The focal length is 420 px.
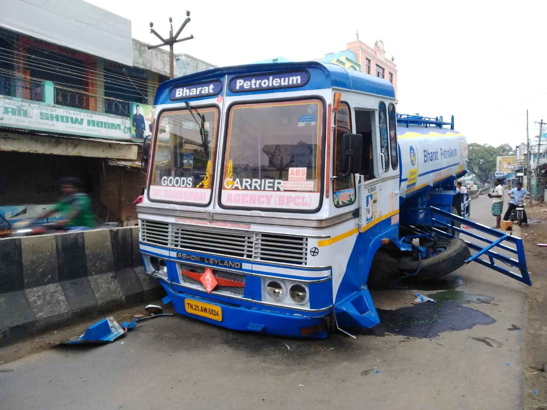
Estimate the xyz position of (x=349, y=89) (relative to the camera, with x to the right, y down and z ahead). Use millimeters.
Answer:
(771, -1179, 4281)

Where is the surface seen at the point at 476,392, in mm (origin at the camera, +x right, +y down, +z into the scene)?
(1670, 1543, 3471)

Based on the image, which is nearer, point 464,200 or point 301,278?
point 301,278

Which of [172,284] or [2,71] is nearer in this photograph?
[172,284]

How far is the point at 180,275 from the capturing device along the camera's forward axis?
15.1 feet

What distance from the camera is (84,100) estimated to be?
14.1 meters

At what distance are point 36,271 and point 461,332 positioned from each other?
478cm

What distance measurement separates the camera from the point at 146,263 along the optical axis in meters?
4.95

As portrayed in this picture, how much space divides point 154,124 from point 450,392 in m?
4.06

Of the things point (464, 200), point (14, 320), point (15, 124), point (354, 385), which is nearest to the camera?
point (354, 385)

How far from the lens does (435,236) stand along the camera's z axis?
309 inches

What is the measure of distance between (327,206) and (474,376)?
6.56 feet

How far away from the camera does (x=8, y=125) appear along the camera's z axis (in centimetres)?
1102

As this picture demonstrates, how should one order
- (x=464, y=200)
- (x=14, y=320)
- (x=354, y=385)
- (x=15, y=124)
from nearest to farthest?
(x=354, y=385), (x=14, y=320), (x=15, y=124), (x=464, y=200)

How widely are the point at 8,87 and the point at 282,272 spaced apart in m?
11.8

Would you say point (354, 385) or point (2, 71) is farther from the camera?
point (2, 71)

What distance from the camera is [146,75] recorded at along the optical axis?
16375 millimetres

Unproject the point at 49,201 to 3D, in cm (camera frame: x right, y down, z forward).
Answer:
(-718, -12, 1351)

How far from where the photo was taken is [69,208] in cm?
600

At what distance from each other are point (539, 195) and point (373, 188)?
108 ft

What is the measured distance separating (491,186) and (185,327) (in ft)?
162

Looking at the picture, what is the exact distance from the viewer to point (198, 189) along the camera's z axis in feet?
14.5

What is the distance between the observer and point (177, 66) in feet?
56.7
